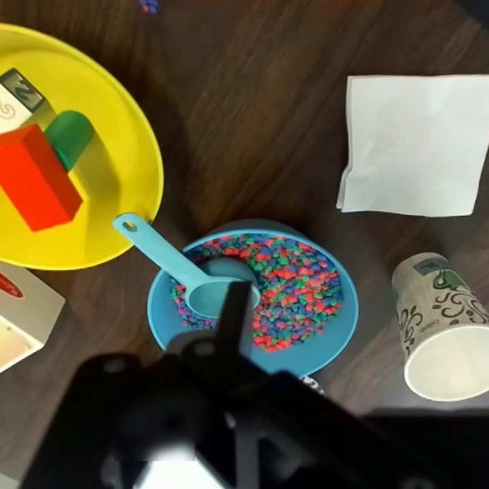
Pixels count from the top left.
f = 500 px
Seen from the reverse side of a transparent slide of this photo, which side of the red block at [18, 155] is the scoop at [208, 279] on: left or right?
[A] right
[B] left
Answer: B
If you slide a sheet of paper up over the printed photo from its bottom edge, which of the red block at [18, 155] or the scoop at [208, 279] gets hidden first?
[A] the red block
[B] the scoop
Answer: B
Relative to the red block at [18, 155], is steering to the left a move away from or toward it?
[A] away from
[B] toward
Answer: B
To line the white number block at [9, 100] up vertically with the scoop at [208, 279] in the picture, must the white number block at [9, 100] slide to the left?
[A] no
[B] yes
Answer: A
Would a person facing the camera need to reach to their left to get the white number block at [9, 100]?
[A] no
[B] yes
Answer: A
Scanning the photo from top to bottom, which of the red block at [18, 155] or the scoop at [208, 279] would you reach first?
[A] the scoop
[B] the red block
Answer: B
